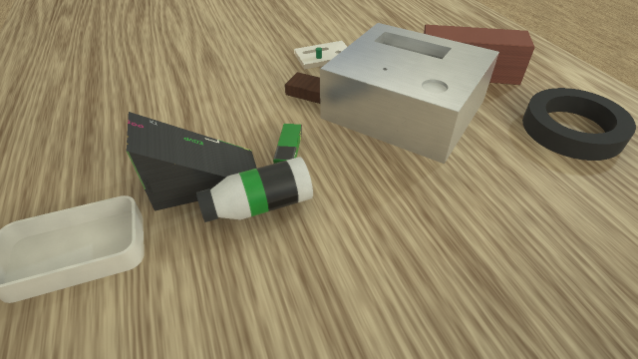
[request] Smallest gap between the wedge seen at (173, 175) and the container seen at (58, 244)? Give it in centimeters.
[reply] ~1.2 centimeters.
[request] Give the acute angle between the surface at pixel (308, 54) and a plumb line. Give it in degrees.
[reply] ~88 degrees.
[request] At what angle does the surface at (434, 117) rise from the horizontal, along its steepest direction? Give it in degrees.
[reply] ~90 degrees.
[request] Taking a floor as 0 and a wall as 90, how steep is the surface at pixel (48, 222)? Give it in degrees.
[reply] ~90 degrees.
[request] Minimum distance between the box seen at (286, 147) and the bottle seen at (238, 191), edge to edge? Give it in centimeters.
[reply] ~1.7 centimeters.
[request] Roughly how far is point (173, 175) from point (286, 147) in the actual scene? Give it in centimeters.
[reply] ~12.8 centimeters.
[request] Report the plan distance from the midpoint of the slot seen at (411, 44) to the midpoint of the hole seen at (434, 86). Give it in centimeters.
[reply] ~9.9 centimeters.
